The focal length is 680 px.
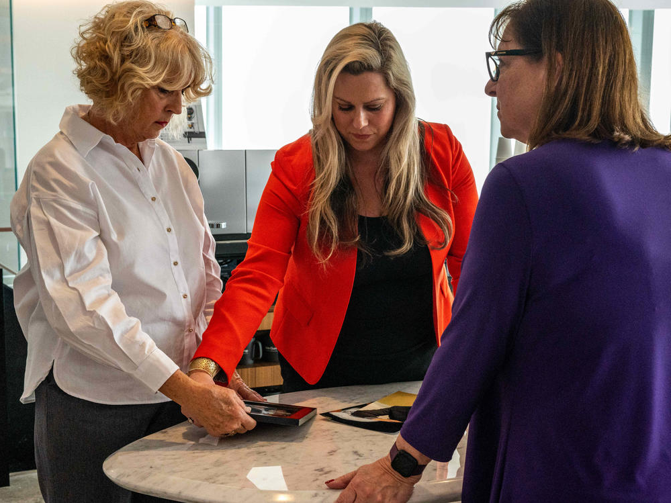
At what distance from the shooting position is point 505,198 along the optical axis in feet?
3.10

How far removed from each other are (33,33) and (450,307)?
141 inches

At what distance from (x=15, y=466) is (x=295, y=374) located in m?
2.41

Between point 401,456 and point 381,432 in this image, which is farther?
point 381,432

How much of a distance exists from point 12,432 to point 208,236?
239cm

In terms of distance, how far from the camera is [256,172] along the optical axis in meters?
4.36

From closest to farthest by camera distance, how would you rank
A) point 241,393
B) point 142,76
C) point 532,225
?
point 532,225 < point 142,76 < point 241,393

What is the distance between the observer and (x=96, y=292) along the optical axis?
1.34 meters

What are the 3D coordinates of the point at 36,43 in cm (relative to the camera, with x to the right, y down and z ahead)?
(-186, -129, 424)

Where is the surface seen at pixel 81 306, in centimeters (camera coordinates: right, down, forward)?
(-50, 11, 133)

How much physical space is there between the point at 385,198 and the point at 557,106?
31.4 inches

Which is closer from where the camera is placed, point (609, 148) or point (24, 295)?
point (609, 148)

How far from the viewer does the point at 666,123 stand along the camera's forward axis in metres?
6.77

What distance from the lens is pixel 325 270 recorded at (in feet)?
5.64

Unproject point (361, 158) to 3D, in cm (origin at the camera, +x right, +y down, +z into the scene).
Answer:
(7, -25, 186)

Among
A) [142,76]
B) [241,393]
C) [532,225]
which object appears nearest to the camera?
[532,225]

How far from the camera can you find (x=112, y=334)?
1329mm

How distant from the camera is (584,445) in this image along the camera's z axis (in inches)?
36.6

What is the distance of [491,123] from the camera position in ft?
21.5

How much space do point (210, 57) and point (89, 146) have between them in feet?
1.19

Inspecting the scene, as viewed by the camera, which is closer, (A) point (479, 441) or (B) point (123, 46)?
(A) point (479, 441)

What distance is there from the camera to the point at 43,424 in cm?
145

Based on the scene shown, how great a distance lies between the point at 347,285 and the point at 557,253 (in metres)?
0.84
